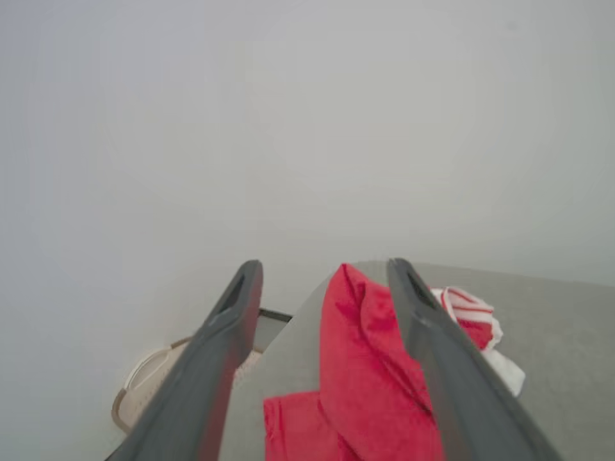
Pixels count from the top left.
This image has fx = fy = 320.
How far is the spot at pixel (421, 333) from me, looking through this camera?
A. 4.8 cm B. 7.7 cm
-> B. 7.7 cm
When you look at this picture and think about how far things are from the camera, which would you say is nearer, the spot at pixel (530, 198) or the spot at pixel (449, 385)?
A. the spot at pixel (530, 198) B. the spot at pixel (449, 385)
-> B. the spot at pixel (449, 385)
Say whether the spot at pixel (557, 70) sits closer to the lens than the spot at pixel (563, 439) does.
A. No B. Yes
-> A. No
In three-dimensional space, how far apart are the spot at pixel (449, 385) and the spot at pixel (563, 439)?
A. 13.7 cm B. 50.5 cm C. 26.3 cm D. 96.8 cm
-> C. 26.3 cm
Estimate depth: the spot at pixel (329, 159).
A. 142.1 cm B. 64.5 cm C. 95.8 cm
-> B. 64.5 cm
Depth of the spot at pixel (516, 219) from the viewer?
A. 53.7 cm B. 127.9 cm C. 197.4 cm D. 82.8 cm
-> A. 53.7 cm
